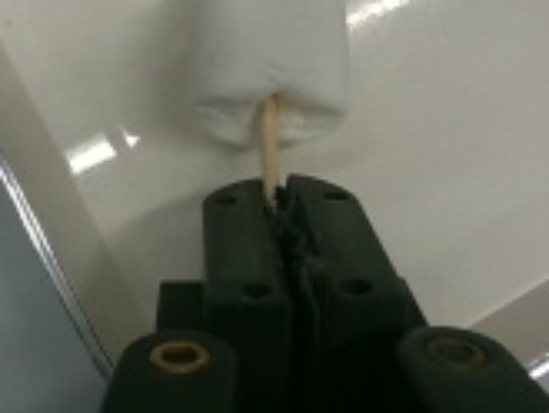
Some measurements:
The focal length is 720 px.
[request] Estimate depth: the point at (364, 124). (in cm)
[reply] 12.6
[request] Find the wooden skewer. Give the pixel, then the depth in cm. (Use 'can't see it' if it's out of view.)
[reply] (267, 141), 9.9 cm
